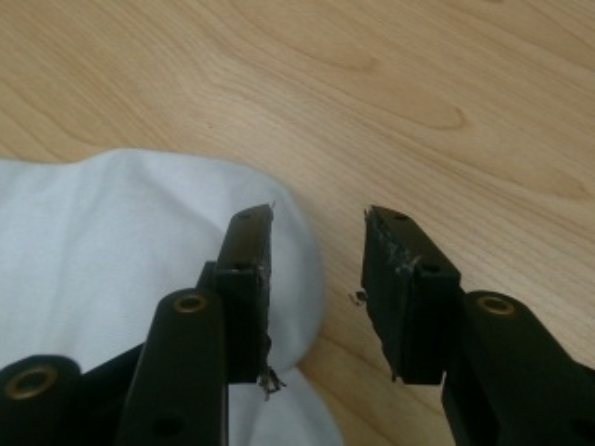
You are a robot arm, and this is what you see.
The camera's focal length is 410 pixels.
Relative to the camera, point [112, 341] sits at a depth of 12.9 cm.
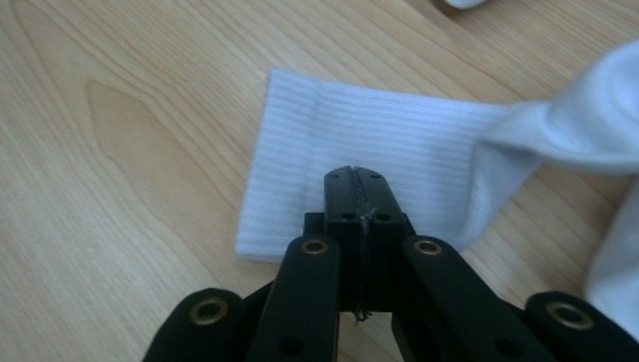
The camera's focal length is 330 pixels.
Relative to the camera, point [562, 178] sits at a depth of 12.6 cm.
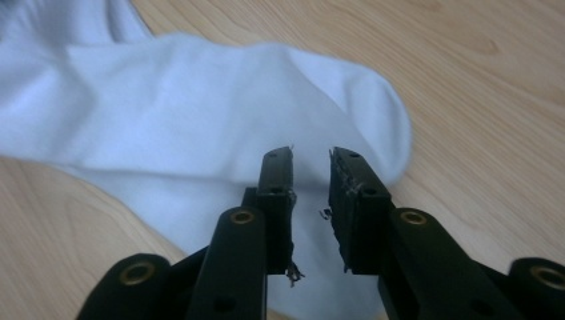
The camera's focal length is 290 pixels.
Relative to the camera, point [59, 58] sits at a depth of 15.5 cm.
